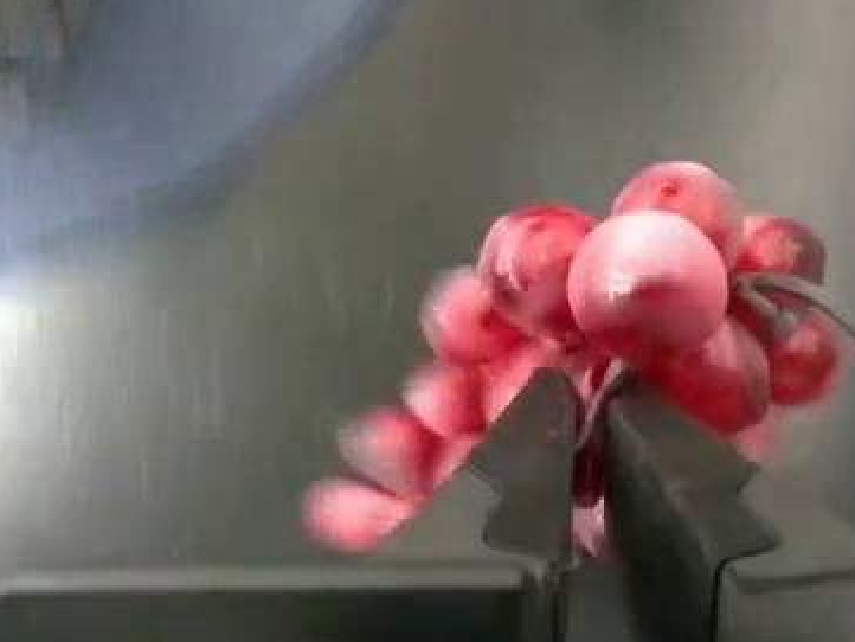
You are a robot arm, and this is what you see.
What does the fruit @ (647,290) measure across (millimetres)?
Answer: That'd be about 19 millimetres.
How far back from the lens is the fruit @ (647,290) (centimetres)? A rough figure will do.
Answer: Close to 9 centimetres.
